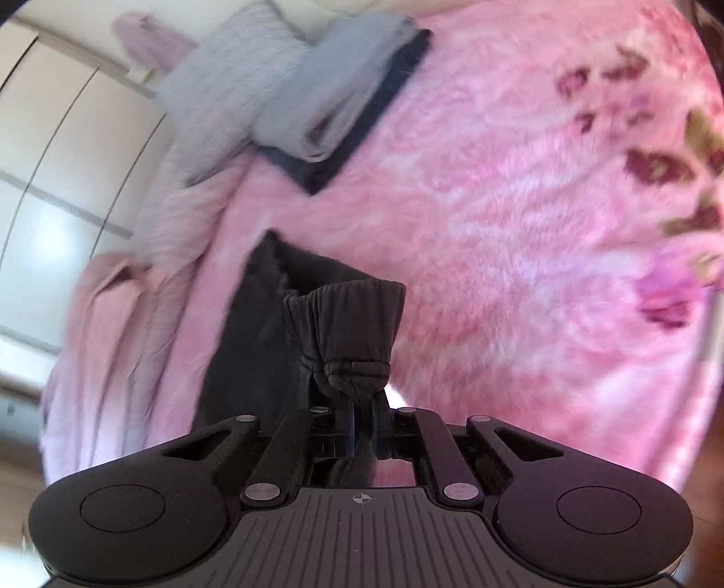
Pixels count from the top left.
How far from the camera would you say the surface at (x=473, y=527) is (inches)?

Depth: 1.8 in.

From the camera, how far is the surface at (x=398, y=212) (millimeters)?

353 mm.

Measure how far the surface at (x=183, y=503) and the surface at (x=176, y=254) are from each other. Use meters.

Looks like 0.654 m.

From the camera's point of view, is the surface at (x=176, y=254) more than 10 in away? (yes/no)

yes

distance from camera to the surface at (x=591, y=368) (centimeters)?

Somewhere near 18.5 cm.

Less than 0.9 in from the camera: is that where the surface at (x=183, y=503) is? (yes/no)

no

